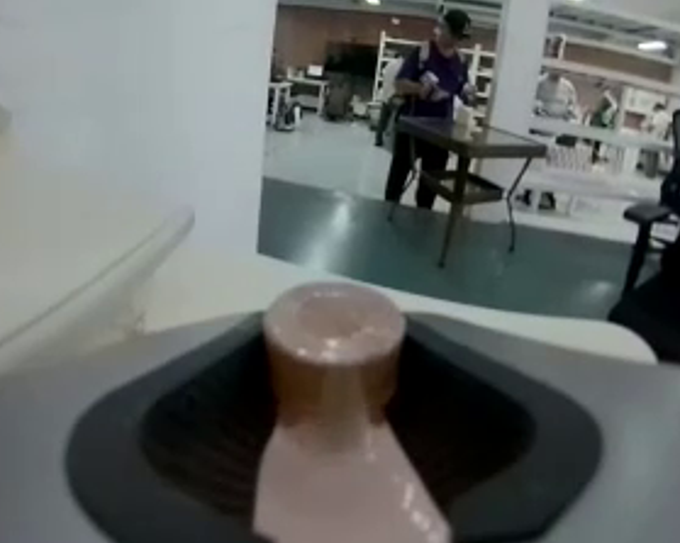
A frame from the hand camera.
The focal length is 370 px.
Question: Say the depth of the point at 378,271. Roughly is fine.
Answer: 1.9m.

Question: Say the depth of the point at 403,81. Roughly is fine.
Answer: 2.2m.

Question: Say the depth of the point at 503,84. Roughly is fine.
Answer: 2.0m.

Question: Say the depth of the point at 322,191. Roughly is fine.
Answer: 2.7m.

